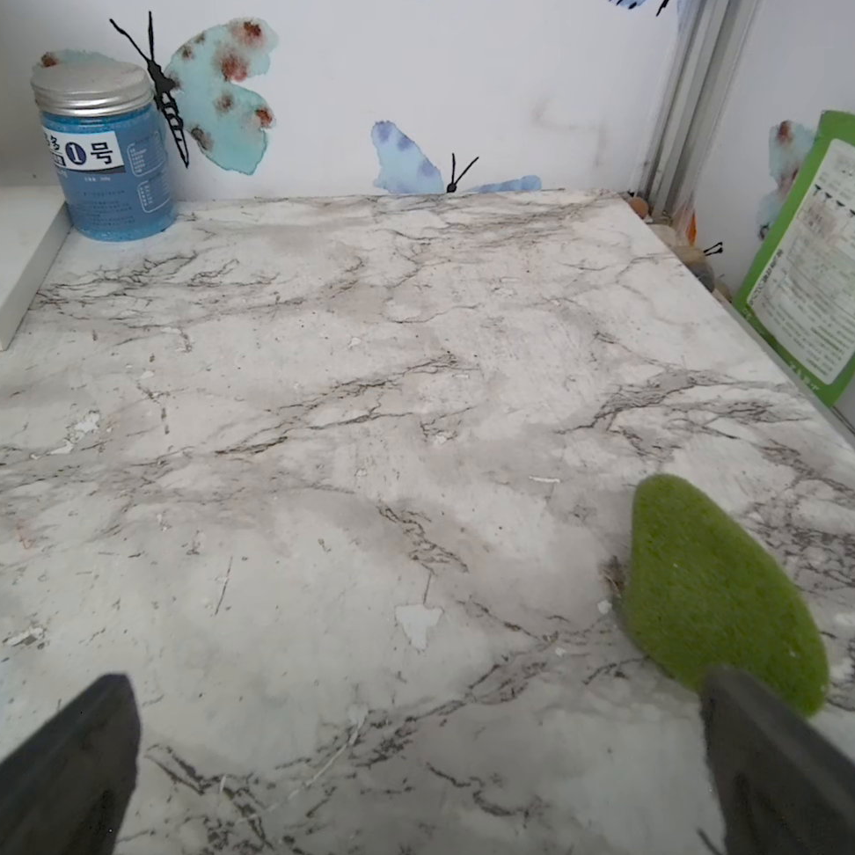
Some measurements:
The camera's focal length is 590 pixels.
To grasp the green felt stone located at 715,608, the gripper must open about 0.047m.
Of the two, the green felt stone located at 715,608 and the blue jar located at 99,120, the one nearest the camera is the green felt stone.
